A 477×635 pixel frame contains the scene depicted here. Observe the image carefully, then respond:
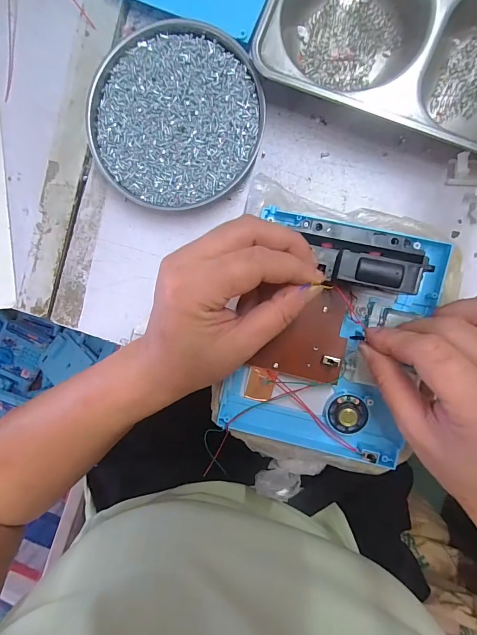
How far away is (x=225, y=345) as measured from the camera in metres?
0.20

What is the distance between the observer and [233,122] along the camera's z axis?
0.28m

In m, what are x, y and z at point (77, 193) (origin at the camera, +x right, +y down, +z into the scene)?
(-0.138, -0.106, 0.307)

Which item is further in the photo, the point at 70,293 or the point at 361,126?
the point at 70,293

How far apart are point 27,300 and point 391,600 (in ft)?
1.15

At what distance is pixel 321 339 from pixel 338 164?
142 millimetres

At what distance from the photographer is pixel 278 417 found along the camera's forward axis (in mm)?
269

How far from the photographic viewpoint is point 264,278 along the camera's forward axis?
0.625ft

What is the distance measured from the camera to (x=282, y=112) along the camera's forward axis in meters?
0.28

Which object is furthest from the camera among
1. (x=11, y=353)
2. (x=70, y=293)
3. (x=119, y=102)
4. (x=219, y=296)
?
(x=11, y=353)

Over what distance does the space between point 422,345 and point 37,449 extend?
25.7cm

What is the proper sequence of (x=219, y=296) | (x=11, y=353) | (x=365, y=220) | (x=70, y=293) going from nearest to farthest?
(x=219, y=296), (x=365, y=220), (x=70, y=293), (x=11, y=353)

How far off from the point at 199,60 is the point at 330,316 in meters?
0.22

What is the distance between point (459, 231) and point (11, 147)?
37.8 cm

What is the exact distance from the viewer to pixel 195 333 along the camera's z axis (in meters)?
0.19

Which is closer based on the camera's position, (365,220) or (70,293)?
(365,220)

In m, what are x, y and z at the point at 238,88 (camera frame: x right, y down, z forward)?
(0.000, -0.173, 0.271)

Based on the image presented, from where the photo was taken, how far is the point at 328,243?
0.808 ft

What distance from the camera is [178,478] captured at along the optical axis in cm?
35.5

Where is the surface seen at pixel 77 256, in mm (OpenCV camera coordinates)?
(-142, -54, 315)

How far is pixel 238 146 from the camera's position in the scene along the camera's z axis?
27.9cm

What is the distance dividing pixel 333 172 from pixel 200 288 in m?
0.17
